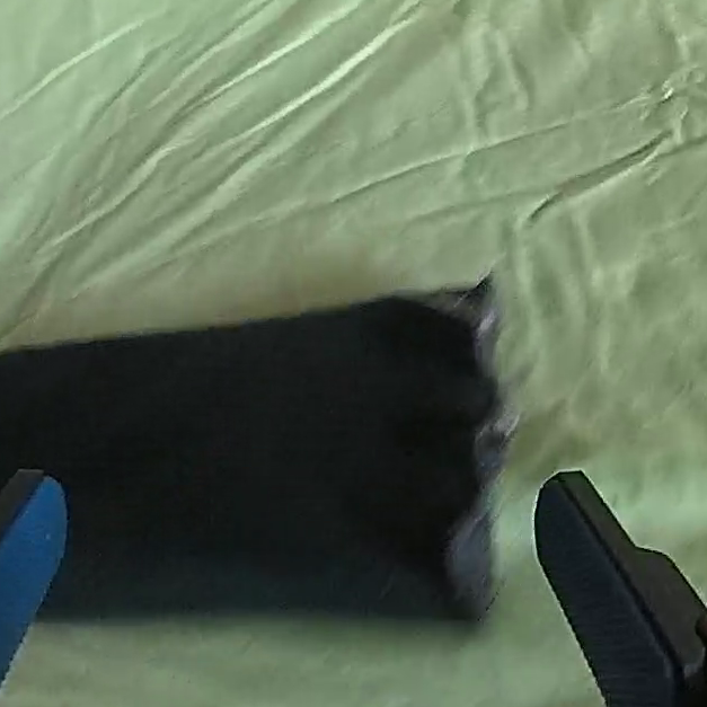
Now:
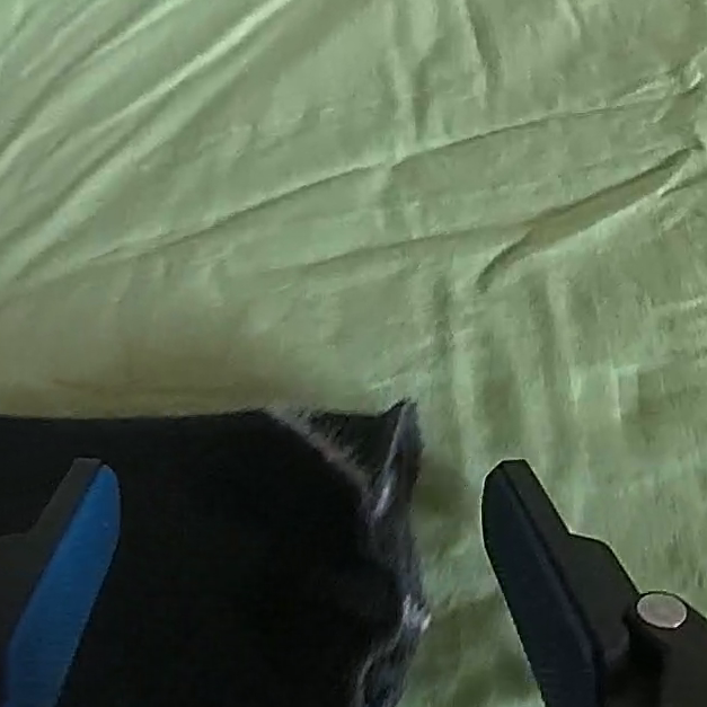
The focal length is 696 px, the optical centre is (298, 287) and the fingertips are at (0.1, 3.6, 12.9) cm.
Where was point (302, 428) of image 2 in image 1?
[423, 300]
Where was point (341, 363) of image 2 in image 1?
[442, 274]
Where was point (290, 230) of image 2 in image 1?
[397, 198]
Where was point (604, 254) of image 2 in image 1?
[610, 199]
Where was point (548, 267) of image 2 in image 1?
[574, 209]
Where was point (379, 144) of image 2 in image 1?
[456, 143]
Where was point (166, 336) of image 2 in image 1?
[312, 268]
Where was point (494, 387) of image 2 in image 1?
[544, 281]
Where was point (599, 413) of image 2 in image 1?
[613, 291]
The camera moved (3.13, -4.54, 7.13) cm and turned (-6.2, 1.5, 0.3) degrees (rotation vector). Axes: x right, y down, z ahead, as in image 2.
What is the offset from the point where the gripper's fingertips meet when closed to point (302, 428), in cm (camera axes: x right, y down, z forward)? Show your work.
Same point in image 1: (423, 300)
Lens distortion: small
Corrected for the turn = (423, 300) rotated by (6.2, -1.5, -0.3) degrees = (405, 224)
Disparity in y = 224 - 428 = -204 px
Pixels from centre = 224 - 287 = -63 px
Depth = (focal length · move down - pixels from centre · move ahead) / disparity = (696 · (-4.54) - (-63) · 7.13) / (-204) = (-3159.84 - (-449.19)) / (-204) = -2710.65 / (-204) = 13.3 cm
Right of the camera = (x - centre x) · depth / focal length = (302 - 298) · 13.3 / 696 = 0.1 cm
Down from the camera = (y - centre y) · depth / focal length = (428 - 287) · 13.3 / 696 = 2.7 cm
Offset = (right, down, depth) - fingertips = (0.1, 2.7, 13.3) - (0.1, 3.6, 12.9) = (0.0, -0.9, 0.4) cm
Is that point where the fingertips would close? maybe
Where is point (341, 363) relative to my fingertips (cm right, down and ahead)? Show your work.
Same point in image 1: (442, 274)
Lens distortion: small
Corrected for the turn = (442, 274) rotated by (6.2, -1.5, -0.3) degrees = (424, 198)
Disparity in y = 198 - 363 = -165 px
Pixels from centre = 198 - 287 = -89 px
Depth = (focal length · move down - pixels from centre · move ahead) / disparity = (696 · (-4.54) - (-89) · 7.13) / (-165) = (-3159.84 - (-634.57)) / (-165) = -2525.27 / (-165) = 15.3 cm
Right of the camera = (x - centre x) · depth / focal length = (341 - 298) · 15.3 / 696 = 0.9 cm
Down from the camera = (y - centre y) · depth / focal length = (363 - 287) · 15.3 / 696 = 1.7 cm
Offset = (right, down, depth) - fingertips = (0.9, 1.7, 15.3) - (0.1, 3.6, 12.9) = (0.8, -1.9, 2.4) cm
Is that point where the fingertips would close? no
